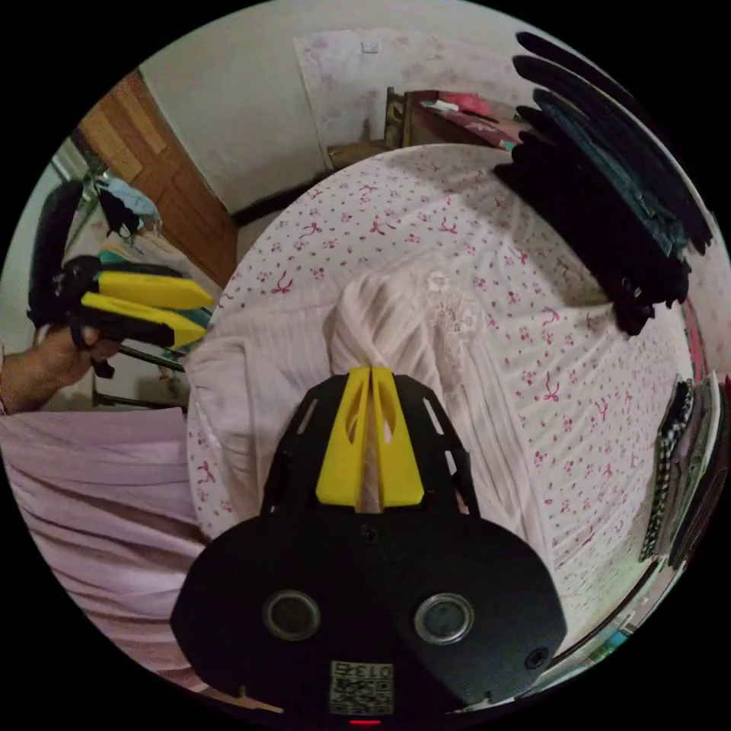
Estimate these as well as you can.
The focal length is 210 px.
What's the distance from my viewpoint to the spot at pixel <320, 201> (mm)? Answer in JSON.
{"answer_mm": 256}
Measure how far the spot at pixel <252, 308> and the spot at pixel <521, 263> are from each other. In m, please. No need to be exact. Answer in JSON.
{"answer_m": 0.33}
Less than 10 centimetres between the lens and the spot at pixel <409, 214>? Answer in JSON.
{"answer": false}
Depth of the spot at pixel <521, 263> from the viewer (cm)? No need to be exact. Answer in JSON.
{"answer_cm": 21}
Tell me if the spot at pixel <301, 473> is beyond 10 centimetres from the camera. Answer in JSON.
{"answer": false}
